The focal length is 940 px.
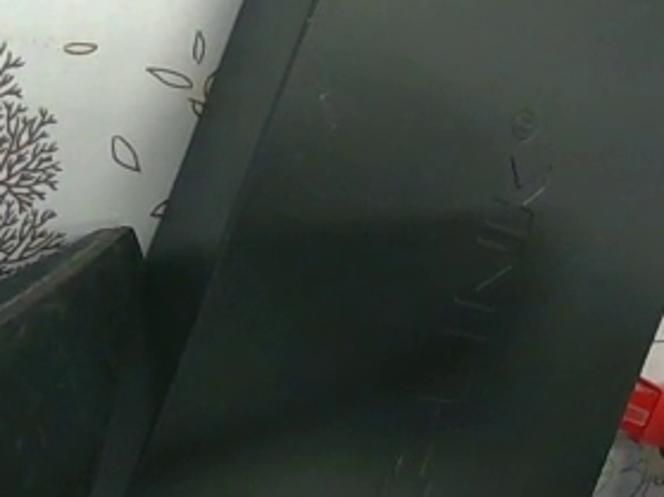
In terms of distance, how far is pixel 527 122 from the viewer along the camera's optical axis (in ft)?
0.510

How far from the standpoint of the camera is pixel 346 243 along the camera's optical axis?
5.75 inches

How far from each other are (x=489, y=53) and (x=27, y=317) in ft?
0.262

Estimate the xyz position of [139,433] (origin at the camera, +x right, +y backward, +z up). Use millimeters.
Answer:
(-28, -144, -27)

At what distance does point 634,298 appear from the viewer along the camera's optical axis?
18.2cm

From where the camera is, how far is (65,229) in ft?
0.497

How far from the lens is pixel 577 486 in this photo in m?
0.191

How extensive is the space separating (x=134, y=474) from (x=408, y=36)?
7.6cm

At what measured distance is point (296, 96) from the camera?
0.134 metres

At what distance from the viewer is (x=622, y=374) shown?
0.614ft

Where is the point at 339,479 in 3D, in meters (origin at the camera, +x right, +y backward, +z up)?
(0.002, -0.160, -0.038)

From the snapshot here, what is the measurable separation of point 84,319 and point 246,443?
0.034 m

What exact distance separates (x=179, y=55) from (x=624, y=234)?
0.089 meters

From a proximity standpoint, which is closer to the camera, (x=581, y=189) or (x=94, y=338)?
(x=94, y=338)

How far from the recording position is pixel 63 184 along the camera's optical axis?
149 millimetres

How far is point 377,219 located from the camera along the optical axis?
0.483 ft

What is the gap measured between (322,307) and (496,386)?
0.138 feet

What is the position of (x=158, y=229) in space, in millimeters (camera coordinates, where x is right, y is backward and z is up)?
(-28, -157, 4)

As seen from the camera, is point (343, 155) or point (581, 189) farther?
point (581, 189)
